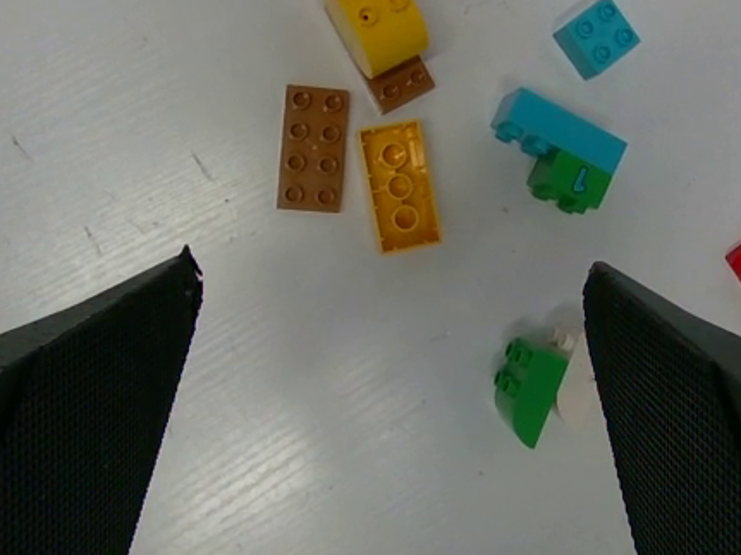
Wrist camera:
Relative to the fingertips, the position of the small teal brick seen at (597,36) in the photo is higher.
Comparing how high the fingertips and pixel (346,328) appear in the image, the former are higher.
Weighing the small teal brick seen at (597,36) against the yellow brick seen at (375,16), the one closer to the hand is the yellow brick.
